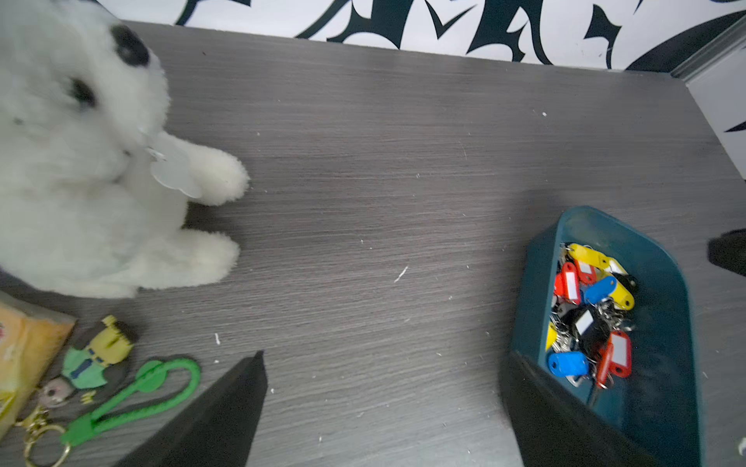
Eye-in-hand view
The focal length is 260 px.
What's the approach distance from the fingertips to the storage box at pixel column 651, row 404? I need it in meters.

0.098 m

Forward distance along the tool axis, fingertips to the white plush toy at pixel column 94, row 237? I need it in meters.

0.052 m

sideways + vertical offset from gripper axis to the storage box at pixel column 651, row 404
I need it in meters.

0.281 m to the right, 0.187 m down

How much should the hand move in the plane normal to the approach direction to point right at the white plush toy? I need it in meters.

0.143 m to the left, 0.024 m up

